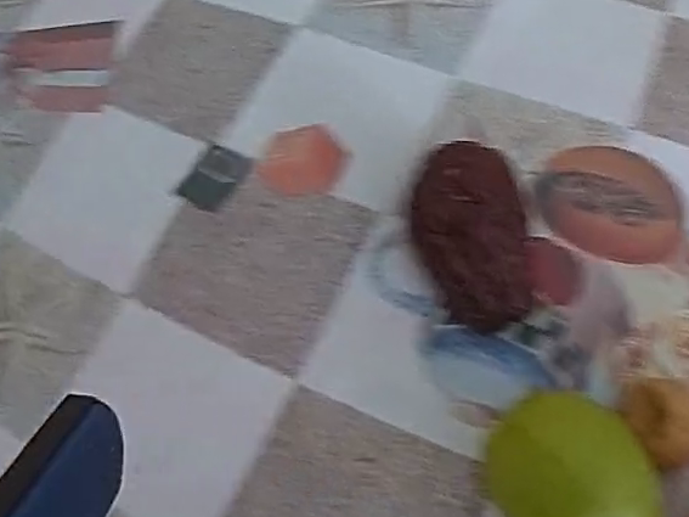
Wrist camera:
Camera's view: is rightward or leftward the way to push the green fruit at (574, 495) so it ends up touching the dark date?
=> Leftward.
Which is nearer the right edge of the frame, the green fruit at (574, 495) or the dark date?
=> The green fruit.
